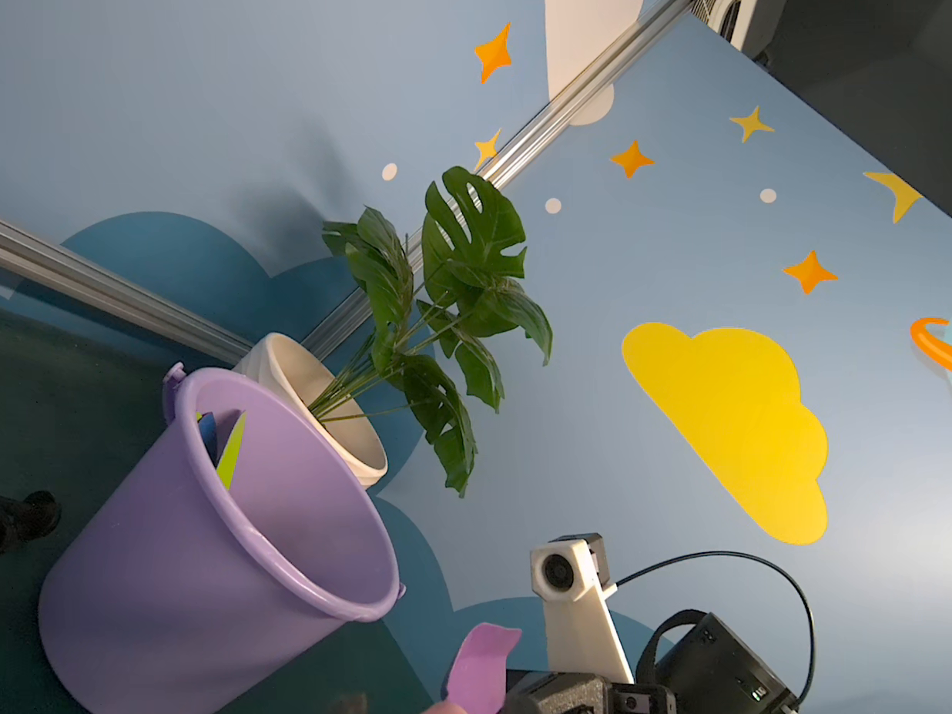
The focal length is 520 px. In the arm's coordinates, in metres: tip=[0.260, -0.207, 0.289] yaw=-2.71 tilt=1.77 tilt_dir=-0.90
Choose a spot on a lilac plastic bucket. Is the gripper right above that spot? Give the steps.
Lilac plastic bucket: at (206, 577)
Where the gripper would land: (435, 711)
Gap right in the image ≈ -0.035 m
Gap up in the image ≈ 0.184 m
Image right, in the arm's axes = (cos(yaw), sin(yaw)) = (cos(-2.71), sin(-2.71)) = (-0.908, -0.418)
Image up, in the arm's axes = (-sin(yaw), cos(yaw)) = (0.418, -0.908)
Move = gap right × image right + gap up × image up = -0.035 × (-0.908, -0.418) + 0.184 × (0.418, -0.908) = (0.109, -0.152) m
Goal = tip + move = (0.260, -0.207) + (0.109, -0.152) = (0.369, -0.359) m
Distance to move = √(0.109² + (-0.152)²) = 0.187 m
Lined up (within 0.02 m)? 0.187 ≥ 0.02, so no
